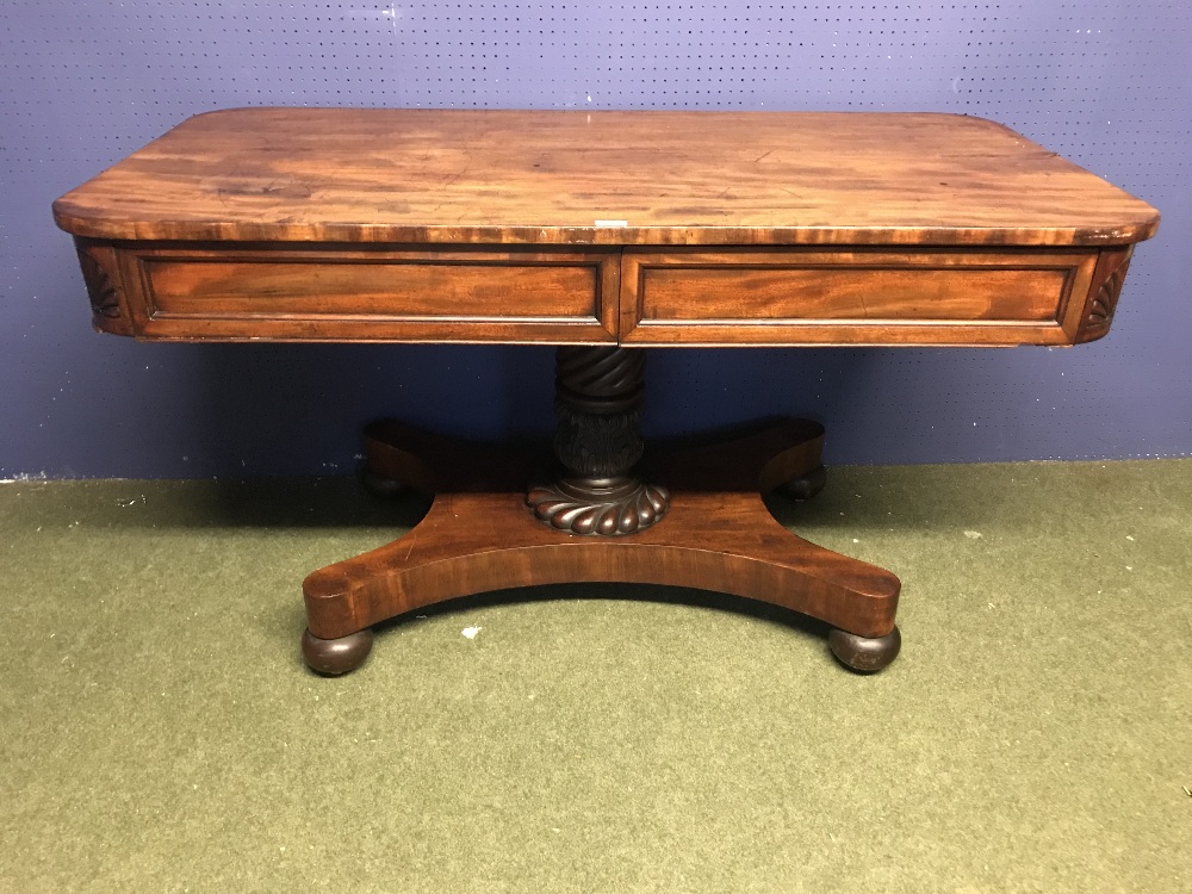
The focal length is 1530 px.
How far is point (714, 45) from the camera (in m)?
2.391
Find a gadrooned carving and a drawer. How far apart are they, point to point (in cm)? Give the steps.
Gadrooned carving: at (597, 510), depth ≈ 235.9 cm
Drawer: at (373, 296), depth ≈ 190.7 cm
Offset in the image plane ≈ 40.1 cm
Depth offset = 235.9 - 190.7 = 45.2 cm
Distance = √(offset in the image plane² + depth offset²) = √(40.1² + 45.2²) = 60.4 cm
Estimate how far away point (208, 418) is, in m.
2.676
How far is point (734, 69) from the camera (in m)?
2.410
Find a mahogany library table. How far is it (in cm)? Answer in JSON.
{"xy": [604, 300], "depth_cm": 189.7}
